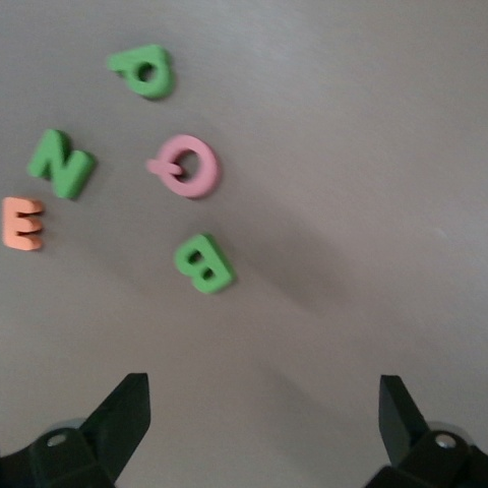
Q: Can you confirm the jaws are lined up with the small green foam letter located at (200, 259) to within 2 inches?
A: no
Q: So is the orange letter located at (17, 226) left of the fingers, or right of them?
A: Relative to the end effector, the orange letter located at (17, 226) falls on the left.
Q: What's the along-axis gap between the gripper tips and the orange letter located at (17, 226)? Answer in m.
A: The fingertips would come level with the orange letter located at (17, 226) after a forward move of 0.081 meters.
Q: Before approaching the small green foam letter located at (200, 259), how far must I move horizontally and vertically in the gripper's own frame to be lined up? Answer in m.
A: The in-plane displacement from the gripper axis to the small green foam letter located at (200, 259) amounts to 0.041 meters left and 0.050 meters up.
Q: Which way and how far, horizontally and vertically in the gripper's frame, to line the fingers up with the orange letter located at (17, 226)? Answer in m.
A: To line the gripper up with the orange letter located at (17, 226) in its own frame, it should move 0.156 meters left and 0.069 meters up.
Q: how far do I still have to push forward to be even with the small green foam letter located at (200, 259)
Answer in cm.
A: The remaining forward travel before the fingers are even with the small green foam letter located at (200, 259) is 6.9 centimeters.
